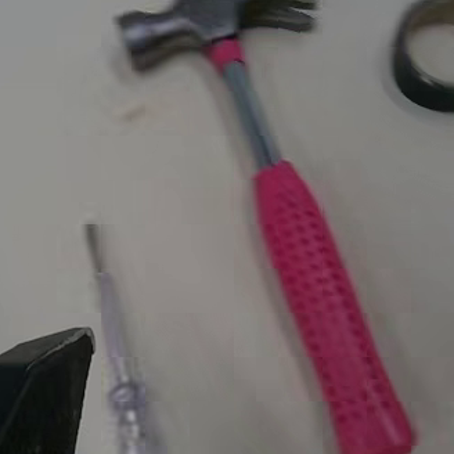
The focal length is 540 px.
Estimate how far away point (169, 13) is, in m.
0.203
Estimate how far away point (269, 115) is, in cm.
20.7
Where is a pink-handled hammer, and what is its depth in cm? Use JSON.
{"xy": [208, 14], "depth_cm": 20.1}
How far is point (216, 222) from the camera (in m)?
0.197
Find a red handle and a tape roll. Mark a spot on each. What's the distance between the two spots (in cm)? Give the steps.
Red handle: at (374, 432), depth: about 16.1 cm
Tape roll: at (450, 7), depth: about 19.9 cm
Difference across the image: about 15.2 cm
Depth difference = 19.9 - 16.1 = 3.8 cm
Total distance = sqrt(difference across the image^2 + depth difference^2) = sqrt(15.2^2 + 3.8^2) = 15.7 cm
